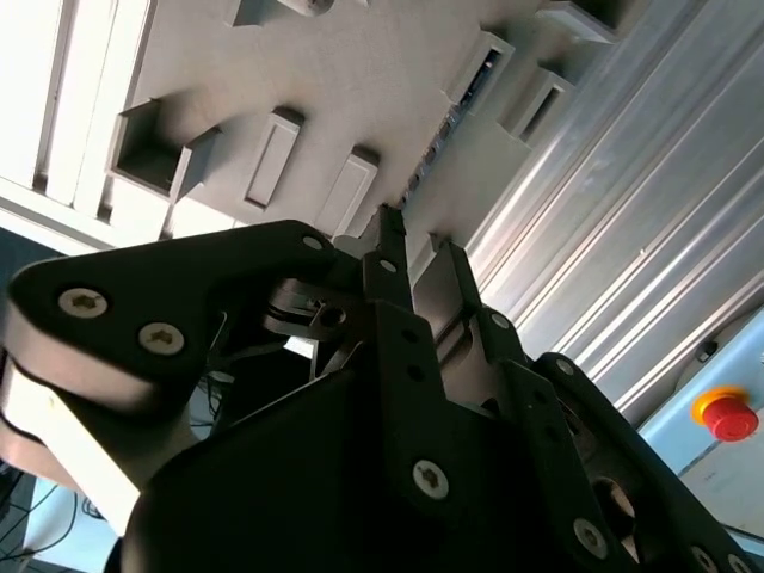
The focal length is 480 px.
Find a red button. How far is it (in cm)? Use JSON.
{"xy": [731, 420], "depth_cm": 30.3}
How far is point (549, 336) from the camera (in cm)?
34.0
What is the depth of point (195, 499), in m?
0.056
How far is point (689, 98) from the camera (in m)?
0.255
